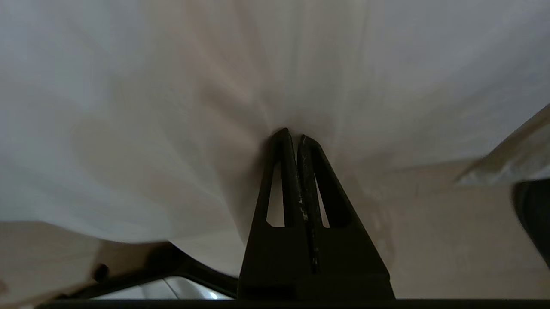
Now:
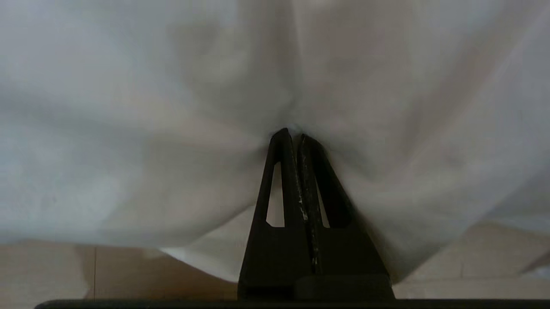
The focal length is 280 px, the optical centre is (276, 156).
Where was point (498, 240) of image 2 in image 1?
[446, 167]
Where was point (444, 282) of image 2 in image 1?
[402, 206]
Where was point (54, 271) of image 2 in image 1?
[67, 234]
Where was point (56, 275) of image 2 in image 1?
[70, 237]
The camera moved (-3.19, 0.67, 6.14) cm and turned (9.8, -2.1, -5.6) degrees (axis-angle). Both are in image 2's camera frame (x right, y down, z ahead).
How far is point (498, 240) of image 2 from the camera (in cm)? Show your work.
In image 1: (446, 167)
Lens distortion: small
With the camera's turn undone = (446, 167) rotated by (-9.8, 2.1, 5.6) degrees = (461, 235)
Shift in x = 461 - 498 = -37 px
Pixels from centre = 461 - 276 = 185 px
Depth = (focal length * move right - pixels from centre * move ahead) / shift = (280 * (-3.19) - 185 * 6.14) / (-37) = (-893.2 - 1135.9) / (-37) = -2029.1 / (-37) = 54.8 cm
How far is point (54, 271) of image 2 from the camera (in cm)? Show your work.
In image 1: (67, 234)
Lens distortion: small
With the camera's turn undone = (67, 234) rotated by (-9.8, 2.1, 5.6) degrees = (62, 264)
Shift in x = 62 - 54 = 8 px, too small to triangulate
Depth: about 58.9 cm
